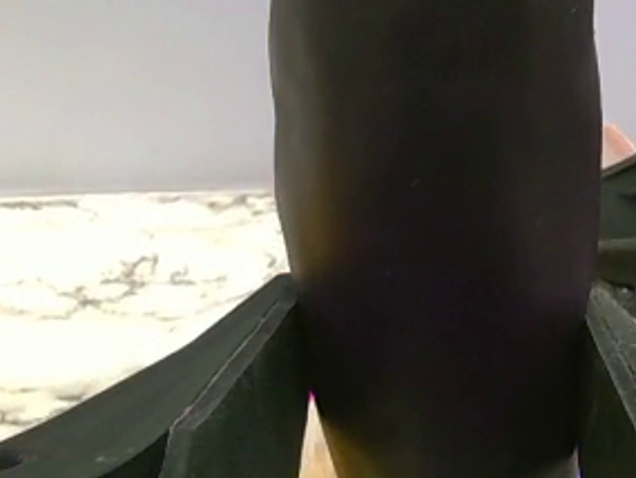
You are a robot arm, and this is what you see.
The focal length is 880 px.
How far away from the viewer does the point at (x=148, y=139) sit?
about 76.1 cm
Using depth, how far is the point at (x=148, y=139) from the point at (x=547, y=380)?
about 66.8 cm
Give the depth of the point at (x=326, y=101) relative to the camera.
about 10.8 cm
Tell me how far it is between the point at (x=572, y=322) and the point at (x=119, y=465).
about 6.9 cm
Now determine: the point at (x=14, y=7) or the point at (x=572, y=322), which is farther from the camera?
the point at (x=14, y=7)
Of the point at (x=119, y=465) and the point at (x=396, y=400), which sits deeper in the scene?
the point at (x=396, y=400)
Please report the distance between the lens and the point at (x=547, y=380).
about 12.3 cm
